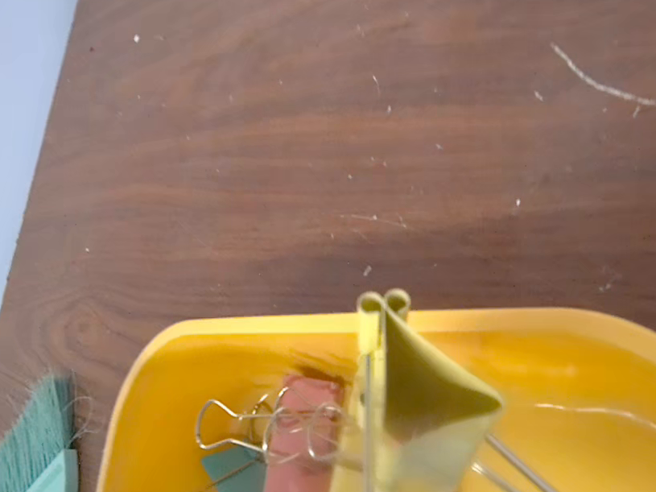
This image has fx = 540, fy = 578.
By how much does the camera's distance to the spot at (101, 68) exceed its distance to the spot at (216, 121) (centimeters)? Tell me briefly. Close to 16.3 cm.
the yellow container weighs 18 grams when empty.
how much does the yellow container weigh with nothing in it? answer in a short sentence it weighs 18 grams when empty.
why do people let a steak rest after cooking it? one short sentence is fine resting helps the meat hold on to its juices when you cut it.
Given the green hand brush seen at (34, 489) and the spot at (532, 84), return the one closer to the camera. Tell me briefly. The spot at (532, 84), by the look of it.
The spot at (199, 363) is how far from the camera (centimeters)? Tell me briefly. Maybe 24.9 cm.
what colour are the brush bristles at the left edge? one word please teal
which of the spot at (428, 44) and the spot at (384, 330) does the camera see from farther away
Answer in a sentence. The spot at (428, 44), it's more distant.
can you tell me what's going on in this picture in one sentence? a yellow binder clip is seen up close above a yellow container holding more binder clips, on a dusty wooden surface with a teal brush off to the side.
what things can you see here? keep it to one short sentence there's a yellow container, some binder clips, a brush and a brown wood-grain surface.
